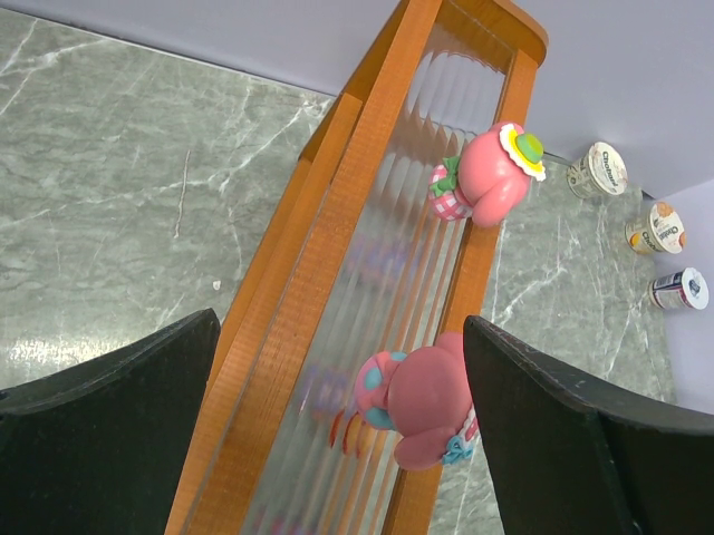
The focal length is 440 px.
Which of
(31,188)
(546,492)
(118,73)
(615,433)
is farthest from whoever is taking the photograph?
(118,73)

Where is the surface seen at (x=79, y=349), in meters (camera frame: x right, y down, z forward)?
(-0.261, 0.075, 0.410)

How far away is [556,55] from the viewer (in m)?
0.543

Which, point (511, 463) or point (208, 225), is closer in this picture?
point (511, 463)

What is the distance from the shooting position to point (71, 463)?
7.4 centimetres

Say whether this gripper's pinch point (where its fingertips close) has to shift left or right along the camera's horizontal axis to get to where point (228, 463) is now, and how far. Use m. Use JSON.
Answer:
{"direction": "left", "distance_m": 0.046}

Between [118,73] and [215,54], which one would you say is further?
[215,54]

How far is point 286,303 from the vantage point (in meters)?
0.202

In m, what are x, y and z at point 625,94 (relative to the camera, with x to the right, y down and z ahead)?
(0.382, -0.249, 0.611)

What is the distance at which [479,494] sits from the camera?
55.0cm

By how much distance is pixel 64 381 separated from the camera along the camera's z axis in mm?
85

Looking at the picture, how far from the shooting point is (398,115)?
0.255 m

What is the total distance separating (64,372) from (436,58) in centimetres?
27.8

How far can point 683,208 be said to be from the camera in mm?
820

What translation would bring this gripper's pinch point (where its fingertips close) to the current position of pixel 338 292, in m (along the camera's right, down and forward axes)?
(-0.003, -0.007, 0.069)

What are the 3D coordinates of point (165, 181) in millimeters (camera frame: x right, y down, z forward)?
(-209, -98, 478)

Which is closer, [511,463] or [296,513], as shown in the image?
[511,463]

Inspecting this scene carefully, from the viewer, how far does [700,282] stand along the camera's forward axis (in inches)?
29.40

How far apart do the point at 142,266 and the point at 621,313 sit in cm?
74.1

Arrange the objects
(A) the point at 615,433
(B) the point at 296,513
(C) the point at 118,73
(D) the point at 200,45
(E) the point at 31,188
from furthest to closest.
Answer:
(D) the point at 200,45, (C) the point at 118,73, (E) the point at 31,188, (B) the point at 296,513, (A) the point at 615,433

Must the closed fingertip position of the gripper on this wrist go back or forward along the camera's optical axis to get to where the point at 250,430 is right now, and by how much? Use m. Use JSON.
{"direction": "forward", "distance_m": 0.033}

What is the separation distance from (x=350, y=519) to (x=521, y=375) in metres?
0.146

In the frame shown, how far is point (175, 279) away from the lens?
460 mm

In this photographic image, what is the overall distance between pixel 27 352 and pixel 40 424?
1.357 feet

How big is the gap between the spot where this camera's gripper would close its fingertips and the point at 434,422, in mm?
56

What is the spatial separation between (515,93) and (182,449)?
0.976 feet

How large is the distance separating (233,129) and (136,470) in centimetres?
48.8
